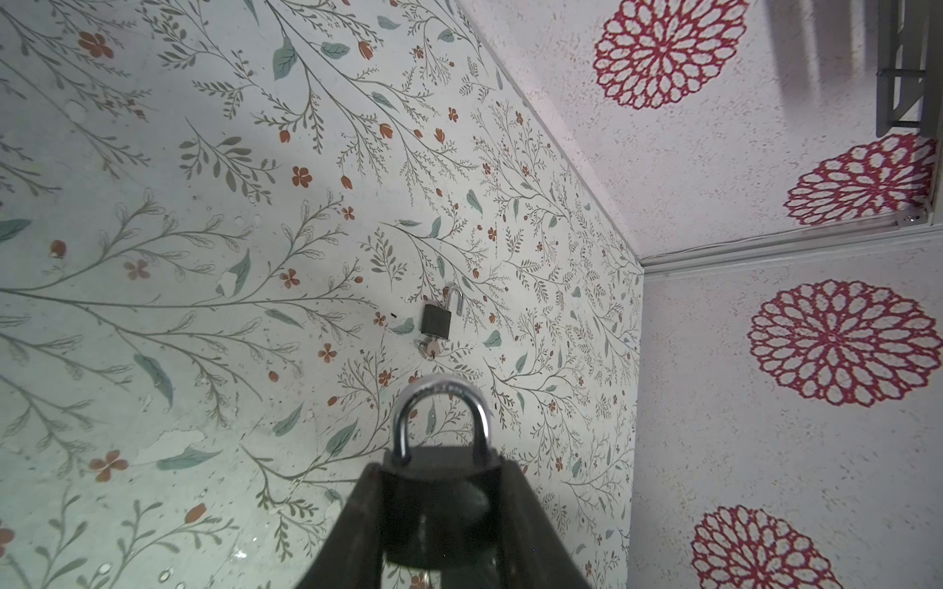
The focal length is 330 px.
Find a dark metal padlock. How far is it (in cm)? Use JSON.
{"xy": [440, 481], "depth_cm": 8.3}
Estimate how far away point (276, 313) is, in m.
0.25
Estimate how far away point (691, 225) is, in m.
0.69
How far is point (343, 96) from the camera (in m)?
0.30
